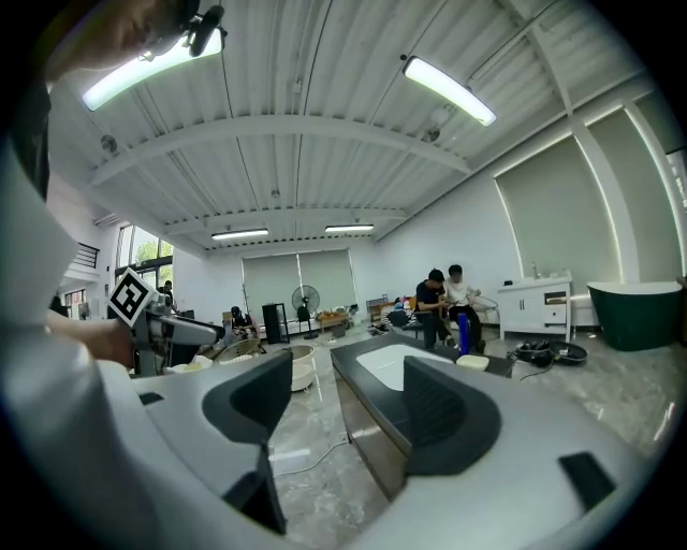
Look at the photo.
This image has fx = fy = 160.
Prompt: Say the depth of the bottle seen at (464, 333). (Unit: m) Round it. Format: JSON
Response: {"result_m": 0.53}

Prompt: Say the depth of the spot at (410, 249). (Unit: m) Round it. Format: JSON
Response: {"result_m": 4.42}

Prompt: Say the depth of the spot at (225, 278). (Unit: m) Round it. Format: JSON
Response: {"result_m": 4.31}

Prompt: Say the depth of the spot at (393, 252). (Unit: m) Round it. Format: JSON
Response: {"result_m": 5.18}

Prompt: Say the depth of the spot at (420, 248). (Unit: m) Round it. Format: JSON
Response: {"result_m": 4.07}

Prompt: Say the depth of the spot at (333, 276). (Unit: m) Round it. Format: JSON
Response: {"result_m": 5.50}

